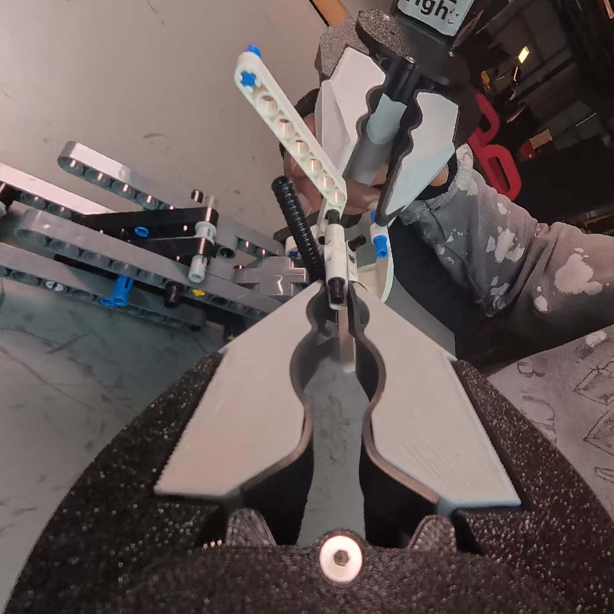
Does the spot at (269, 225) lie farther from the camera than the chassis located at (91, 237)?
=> Yes.
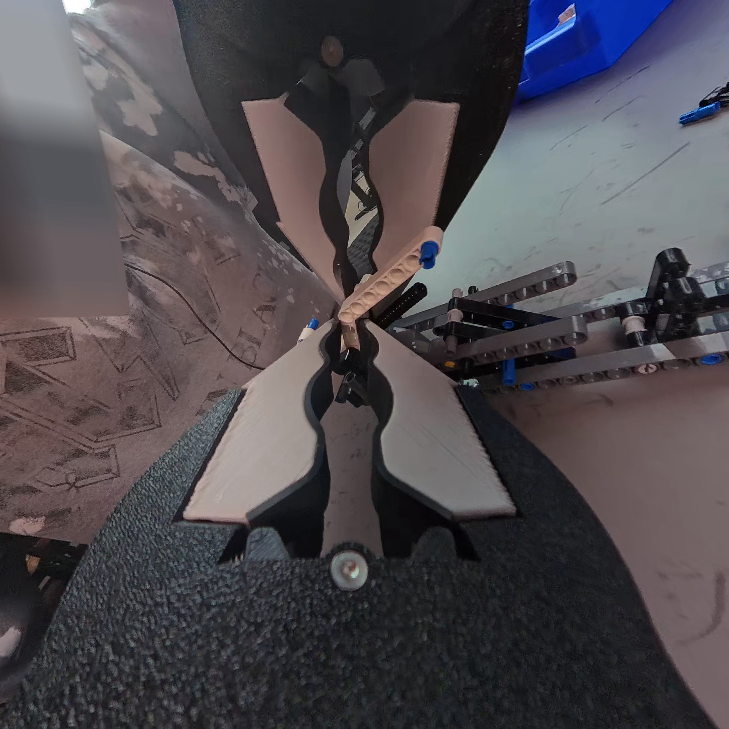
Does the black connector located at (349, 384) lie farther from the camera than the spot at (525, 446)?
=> Yes.
